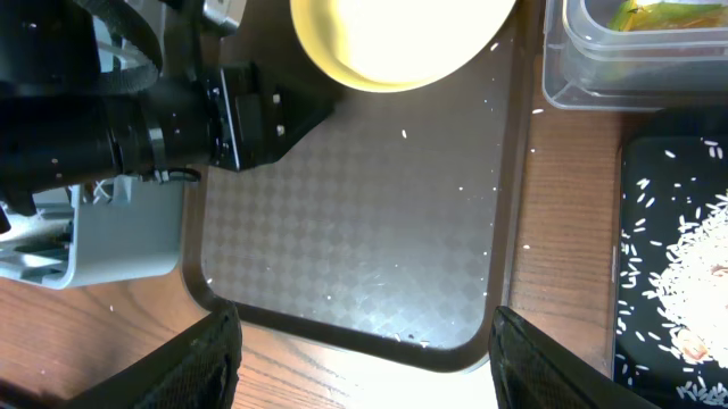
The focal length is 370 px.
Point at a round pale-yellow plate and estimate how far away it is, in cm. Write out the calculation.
Position in the image: (385, 44)
Edges: (303, 46), (485, 46)
Apparent size = 485 - 303 = 182 px
True size ≈ 14.7 cm
Distance from the camera = focal length · true size / apparent size = 370 · 14.7 / 182 = 29.9 cm
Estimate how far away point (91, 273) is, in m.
0.31
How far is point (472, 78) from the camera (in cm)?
27.9
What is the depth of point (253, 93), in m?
0.23
